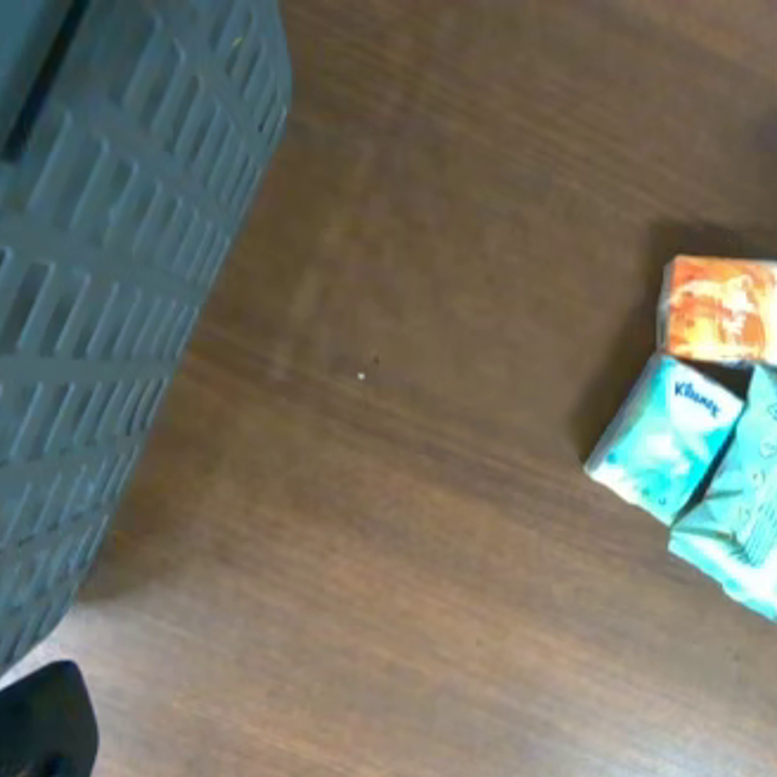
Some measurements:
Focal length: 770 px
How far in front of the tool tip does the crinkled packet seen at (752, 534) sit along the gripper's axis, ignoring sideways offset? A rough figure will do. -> approx. 0.25 m
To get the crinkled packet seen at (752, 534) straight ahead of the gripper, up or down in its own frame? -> down
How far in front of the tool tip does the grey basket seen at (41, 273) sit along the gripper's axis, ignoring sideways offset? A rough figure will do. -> approx. 0.14 m
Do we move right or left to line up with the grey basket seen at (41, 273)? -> left
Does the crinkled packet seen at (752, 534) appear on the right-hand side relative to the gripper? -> yes
